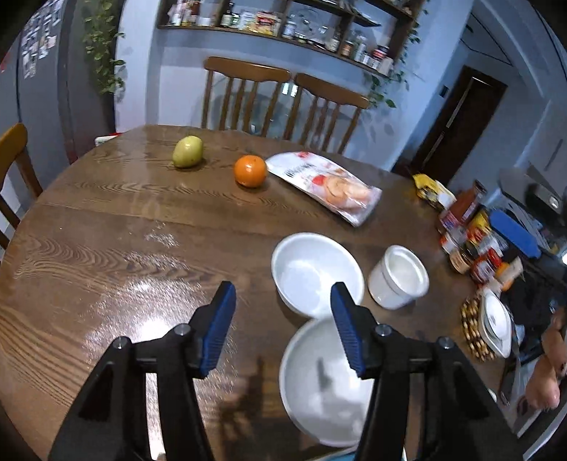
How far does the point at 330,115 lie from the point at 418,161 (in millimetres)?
2831

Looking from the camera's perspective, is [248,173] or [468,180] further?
[468,180]

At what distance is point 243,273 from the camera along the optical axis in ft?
0.910

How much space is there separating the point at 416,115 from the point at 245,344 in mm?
1689

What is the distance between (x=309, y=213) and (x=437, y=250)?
34.3cm

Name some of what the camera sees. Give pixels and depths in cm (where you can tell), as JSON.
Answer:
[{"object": "round wooden table", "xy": [122, 230], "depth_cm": 25.8}, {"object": "pear", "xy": [187, 151], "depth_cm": 35.1}, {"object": "snack bag", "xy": [328, 183], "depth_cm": 39.2}, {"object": "small ribbed pot", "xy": [399, 277]}, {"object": "shallow bowl", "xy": [314, 273], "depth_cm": 29.6}, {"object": "patterned dish", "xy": [496, 320]}]

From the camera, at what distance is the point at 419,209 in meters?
0.552

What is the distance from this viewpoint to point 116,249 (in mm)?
237

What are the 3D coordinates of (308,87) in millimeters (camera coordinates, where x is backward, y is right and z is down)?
(-960, 125, -729)

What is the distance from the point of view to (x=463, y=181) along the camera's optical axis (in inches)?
84.82

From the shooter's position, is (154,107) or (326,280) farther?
(154,107)

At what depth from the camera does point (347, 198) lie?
36.9 centimetres

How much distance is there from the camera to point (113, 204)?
0.279m

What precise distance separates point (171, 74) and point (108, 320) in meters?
1.356

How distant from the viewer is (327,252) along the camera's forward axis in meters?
0.286

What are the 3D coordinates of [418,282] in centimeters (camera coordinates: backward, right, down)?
(-28.2, 20.3, 7.8)

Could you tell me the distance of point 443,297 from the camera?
0.348 m
